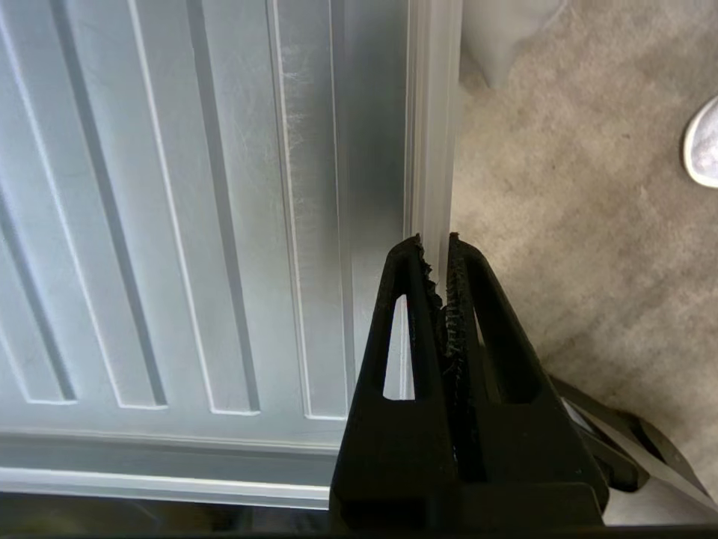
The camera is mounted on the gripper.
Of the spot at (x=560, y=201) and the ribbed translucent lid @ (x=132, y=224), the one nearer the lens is the ribbed translucent lid @ (x=132, y=224).
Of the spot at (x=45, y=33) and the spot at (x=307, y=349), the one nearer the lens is the spot at (x=45, y=33).
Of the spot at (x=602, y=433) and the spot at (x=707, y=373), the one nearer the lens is the spot at (x=602, y=433).
